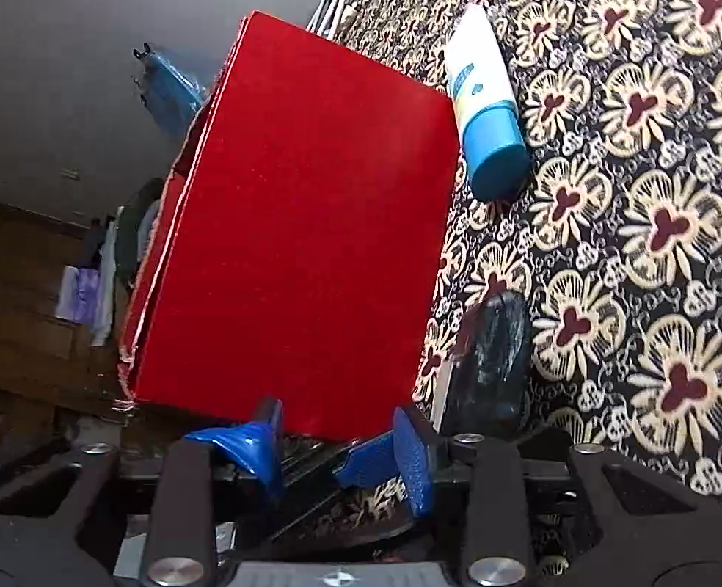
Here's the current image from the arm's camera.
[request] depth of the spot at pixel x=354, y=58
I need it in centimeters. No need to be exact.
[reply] 26 cm, roughly.
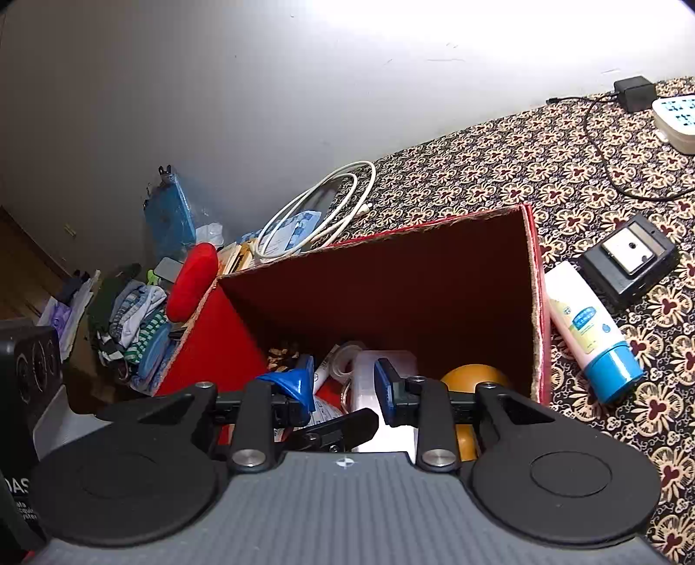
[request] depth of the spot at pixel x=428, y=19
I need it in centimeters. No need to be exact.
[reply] 36 cm, roughly.
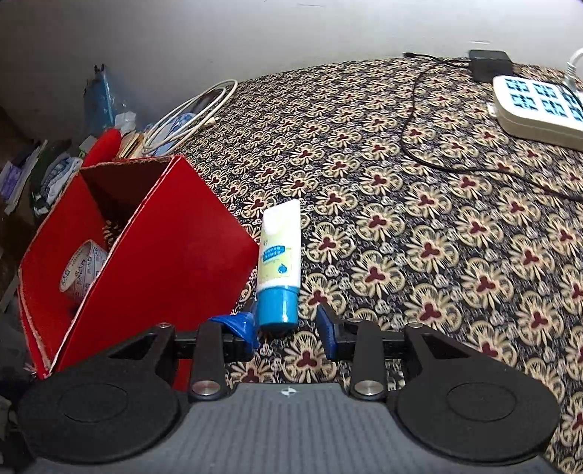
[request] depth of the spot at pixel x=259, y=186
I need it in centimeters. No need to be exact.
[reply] 32 cm, roughly.
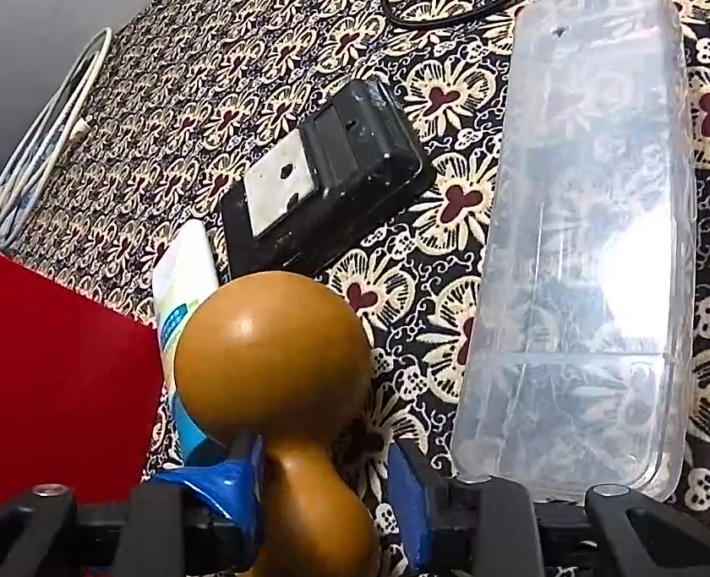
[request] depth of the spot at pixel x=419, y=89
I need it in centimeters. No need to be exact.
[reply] 24 cm, roughly.
